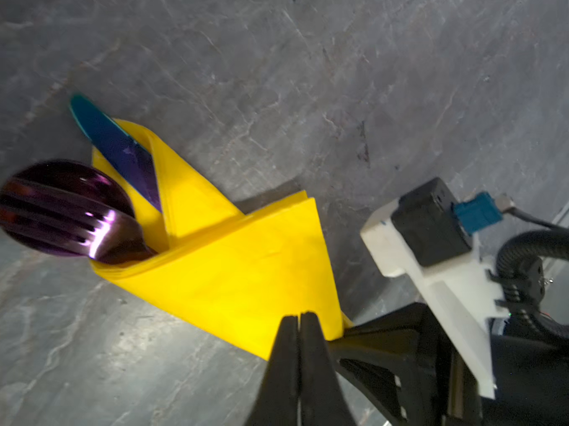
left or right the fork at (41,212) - Left.
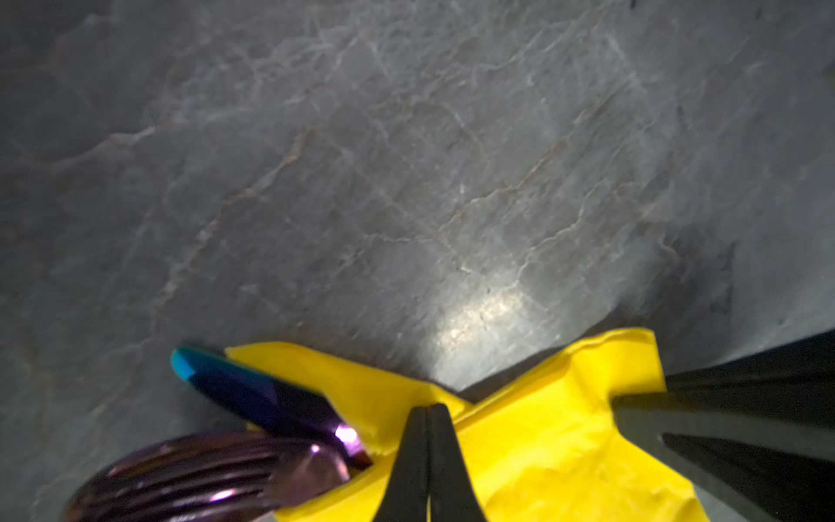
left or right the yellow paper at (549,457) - Right.
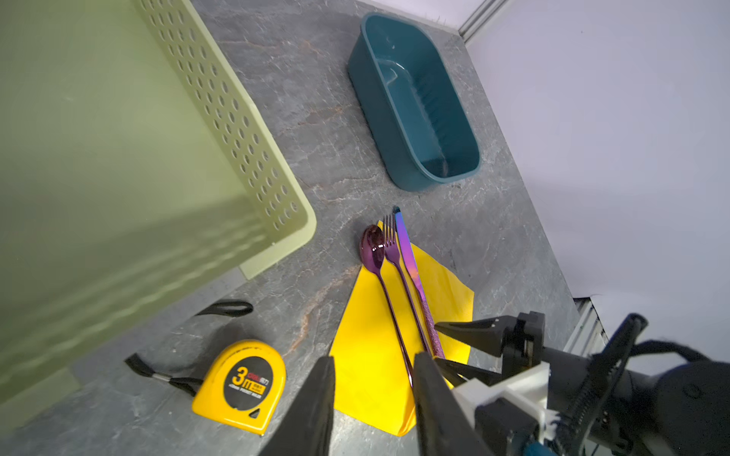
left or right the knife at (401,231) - Right.
